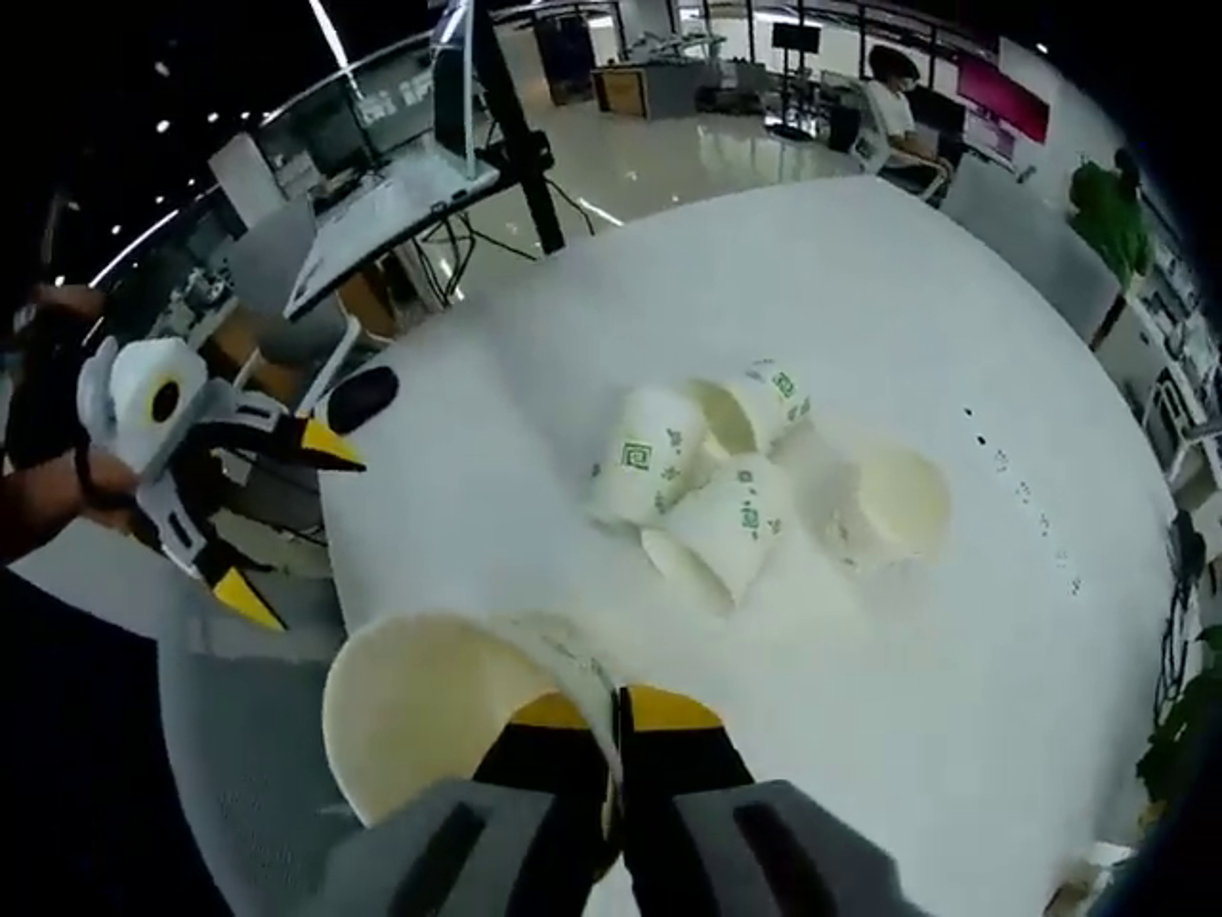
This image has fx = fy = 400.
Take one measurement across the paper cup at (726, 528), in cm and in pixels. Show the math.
Real size ≈ 5.8 cm
Edge pixels: (695, 491), (759, 567)
Apparent size = sqrt((759 - 695)^2 + (567 - 491)^2) = 99 px
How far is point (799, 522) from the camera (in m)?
0.270
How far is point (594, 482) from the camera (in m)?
0.253
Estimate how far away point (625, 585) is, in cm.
27.1
